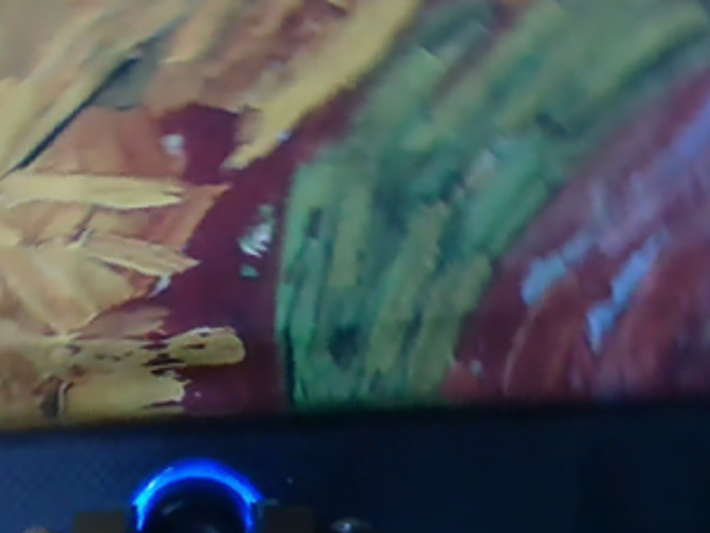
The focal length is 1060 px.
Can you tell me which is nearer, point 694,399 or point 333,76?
point 694,399

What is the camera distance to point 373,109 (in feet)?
1.095

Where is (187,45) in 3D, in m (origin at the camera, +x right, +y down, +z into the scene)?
(-0.052, -0.069, 0.329)

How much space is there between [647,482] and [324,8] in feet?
0.547

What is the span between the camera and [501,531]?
272 mm

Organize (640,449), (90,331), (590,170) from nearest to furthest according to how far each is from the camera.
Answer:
(640,449) < (90,331) < (590,170)

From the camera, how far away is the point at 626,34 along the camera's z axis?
1.130 feet

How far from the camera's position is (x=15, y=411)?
315 millimetres

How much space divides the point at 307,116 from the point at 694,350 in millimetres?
135

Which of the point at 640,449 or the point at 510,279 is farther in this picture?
the point at 510,279

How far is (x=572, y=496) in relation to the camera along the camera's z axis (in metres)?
0.274

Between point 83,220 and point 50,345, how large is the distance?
0.040m

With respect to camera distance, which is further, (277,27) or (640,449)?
(277,27)

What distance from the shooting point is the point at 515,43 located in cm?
34.0

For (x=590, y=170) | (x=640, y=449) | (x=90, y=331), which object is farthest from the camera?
(x=590, y=170)

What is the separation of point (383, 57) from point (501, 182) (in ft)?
0.175

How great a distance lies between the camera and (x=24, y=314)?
0.316 m

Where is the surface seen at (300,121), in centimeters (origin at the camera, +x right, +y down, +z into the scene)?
(-1.7, -4.5, 33.1)

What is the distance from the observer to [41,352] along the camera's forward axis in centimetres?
31.6

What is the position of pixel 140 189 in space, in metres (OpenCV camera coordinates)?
(-0.066, -0.024, 0.324)

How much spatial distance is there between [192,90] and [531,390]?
138 mm

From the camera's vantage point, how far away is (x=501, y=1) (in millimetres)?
341

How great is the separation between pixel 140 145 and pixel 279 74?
4.9cm
